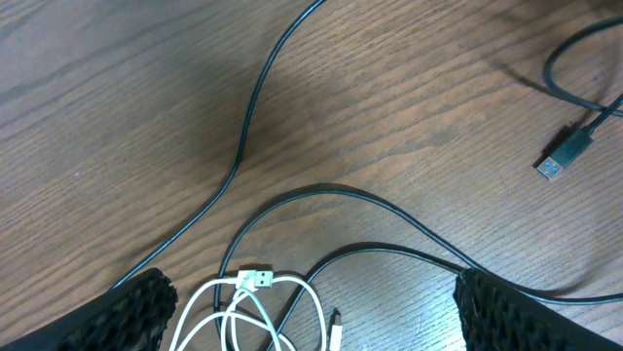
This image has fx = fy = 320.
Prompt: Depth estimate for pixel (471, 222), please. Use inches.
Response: 9.1 inches

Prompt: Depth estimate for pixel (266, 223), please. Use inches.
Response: 9.5 inches

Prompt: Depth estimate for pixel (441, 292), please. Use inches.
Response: 9.0 inches

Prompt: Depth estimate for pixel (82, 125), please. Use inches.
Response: 10.3 inches

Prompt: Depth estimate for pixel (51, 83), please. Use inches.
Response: 10.6 inches

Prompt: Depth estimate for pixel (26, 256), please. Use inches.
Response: 10.0 inches

